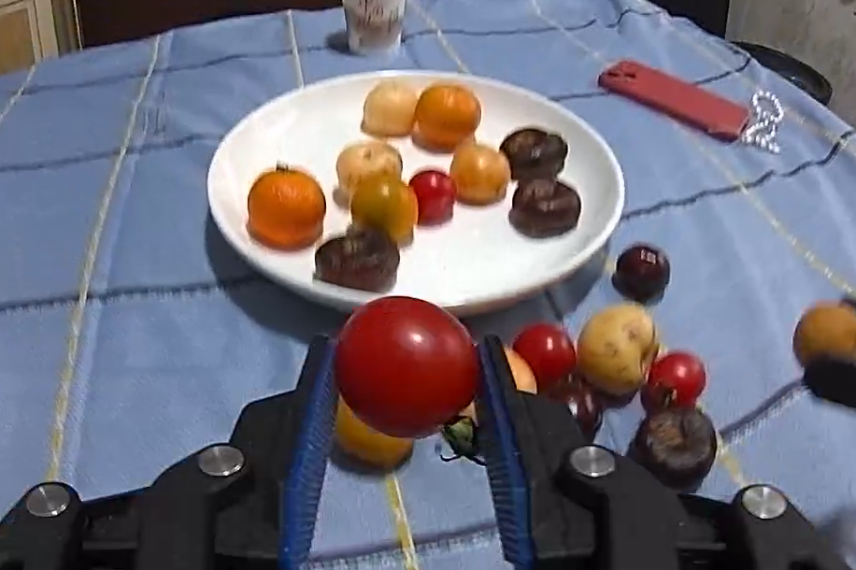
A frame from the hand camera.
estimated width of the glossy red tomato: 0.029 m.
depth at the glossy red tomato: 0.109 m.
